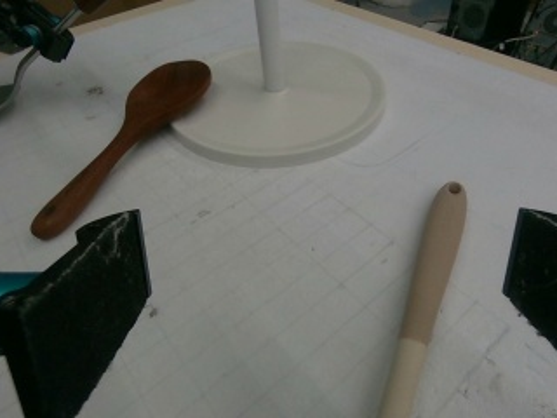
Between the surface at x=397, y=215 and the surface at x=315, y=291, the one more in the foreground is the surface at x=315, y=291.
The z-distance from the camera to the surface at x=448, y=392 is 17.8 cm.
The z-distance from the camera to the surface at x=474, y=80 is 37.1 cm.
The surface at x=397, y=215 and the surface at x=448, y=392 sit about 11.5 cm from each other.
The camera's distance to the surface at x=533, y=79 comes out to 36.5 cm.
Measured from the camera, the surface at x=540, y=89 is 35.3 cm away.
